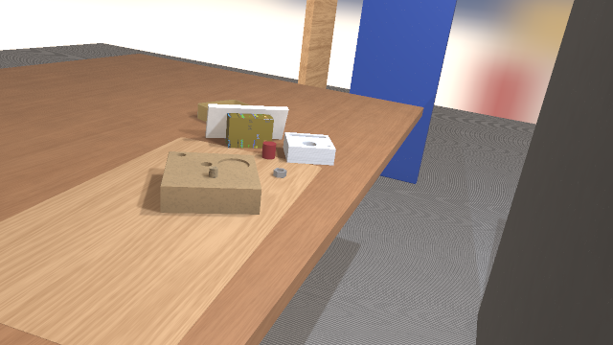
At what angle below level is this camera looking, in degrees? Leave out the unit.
21
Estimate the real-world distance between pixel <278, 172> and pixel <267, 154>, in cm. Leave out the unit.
8.6
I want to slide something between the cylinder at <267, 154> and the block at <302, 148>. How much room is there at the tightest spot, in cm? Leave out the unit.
2.0
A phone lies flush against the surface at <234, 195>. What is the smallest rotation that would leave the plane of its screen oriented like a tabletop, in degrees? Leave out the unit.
90
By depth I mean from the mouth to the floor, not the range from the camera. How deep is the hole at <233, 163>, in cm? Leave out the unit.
0.3
